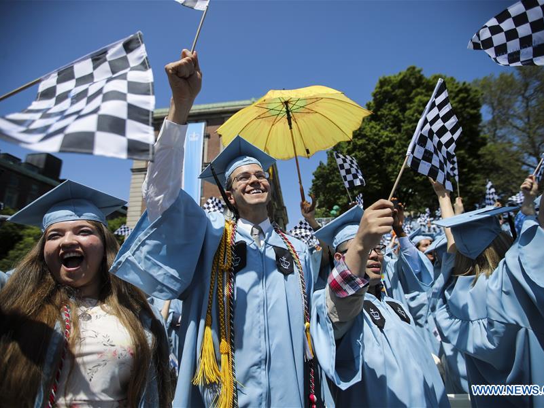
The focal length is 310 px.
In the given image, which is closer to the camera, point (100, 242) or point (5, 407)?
point (5, 407)

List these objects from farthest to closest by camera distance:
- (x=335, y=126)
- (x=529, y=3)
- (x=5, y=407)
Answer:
(x=335, y=126) > (x=529, y=3) > (x=5, y=407)

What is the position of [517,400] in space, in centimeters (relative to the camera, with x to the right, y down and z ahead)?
(184, 148, 232)

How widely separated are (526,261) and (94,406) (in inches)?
108

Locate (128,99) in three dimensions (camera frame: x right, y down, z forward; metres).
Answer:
(-0.74, -0.54, 1.61)

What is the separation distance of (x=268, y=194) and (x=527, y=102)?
2154 cm

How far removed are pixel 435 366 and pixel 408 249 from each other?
1.74 meters

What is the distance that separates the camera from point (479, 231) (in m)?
2.71

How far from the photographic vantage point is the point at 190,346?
6.23ft

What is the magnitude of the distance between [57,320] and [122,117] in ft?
4.01

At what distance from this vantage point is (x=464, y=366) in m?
3.48

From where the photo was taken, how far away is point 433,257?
6.88 metres

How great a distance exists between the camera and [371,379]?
2015 millimetres

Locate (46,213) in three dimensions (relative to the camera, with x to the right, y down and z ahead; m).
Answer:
(-1.55, 0.07, 2.14)

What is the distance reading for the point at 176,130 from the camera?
176 cm

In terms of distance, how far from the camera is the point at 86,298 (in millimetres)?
1998

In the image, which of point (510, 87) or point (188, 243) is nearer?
point (188, 243)

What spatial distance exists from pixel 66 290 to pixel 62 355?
0.40m

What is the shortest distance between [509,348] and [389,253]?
388 centimetres

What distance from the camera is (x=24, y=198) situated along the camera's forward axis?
1454 inches

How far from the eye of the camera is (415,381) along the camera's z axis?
6.68ft

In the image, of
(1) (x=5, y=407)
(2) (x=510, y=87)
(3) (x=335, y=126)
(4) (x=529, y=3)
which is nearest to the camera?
(1) (x=5, y=407)
